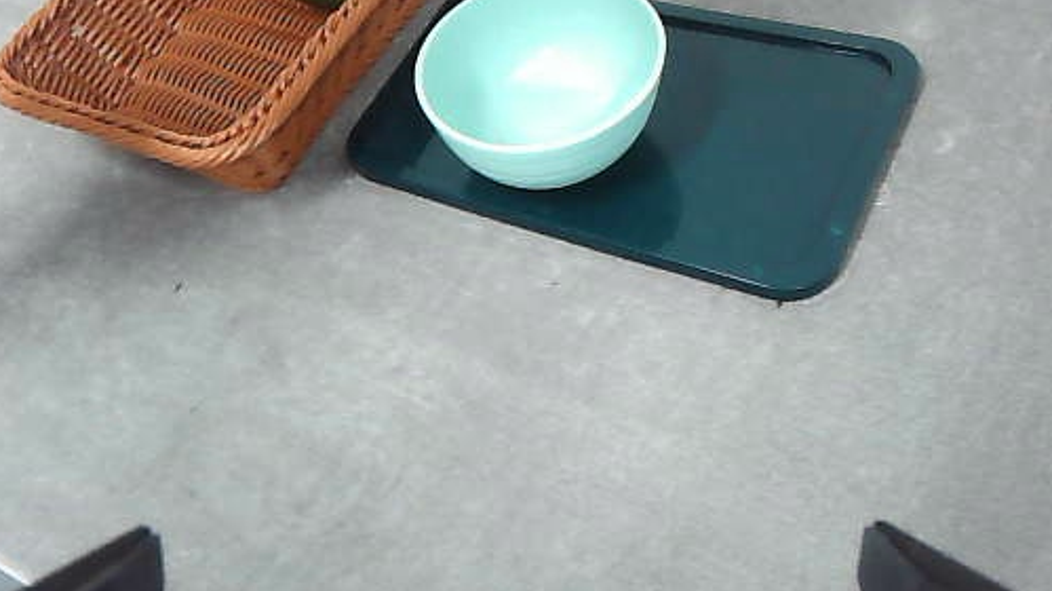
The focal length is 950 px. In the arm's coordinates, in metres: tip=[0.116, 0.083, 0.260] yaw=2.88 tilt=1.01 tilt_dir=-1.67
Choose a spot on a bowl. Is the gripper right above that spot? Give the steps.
Bowl: pixel (540, 74)
Spot straight below the gripper: below the image
Offset right in the image ≈ -0.039 m
Offset up in the image ≈ 0.354 m
Image right, in the arm's axes = (cos(yaw), sin(yaw)) = (cos(2.88), sin(2.88)) = (-0.966, 0.259)
Image up, in the arm's axes = (-sin(yaw), cos(yaw)) = (-0.259, -0.966)
Move = offset right * image right + offset up * image up = -0.039 * (-0.966, 0.259) + 0.354 * (-0.259, -0.966) = (-0.054, -0.352) m
Goal = tip + move = (0.116, 0.083) + (-0.054, -0.352) = (0.062, -0.269) m
Distance to move = sqrt((-0.054)^2 + (-0.352)^2) = 0.356 m
Lined up (within 0.02 m)? 0.356 >= 0.02, so no
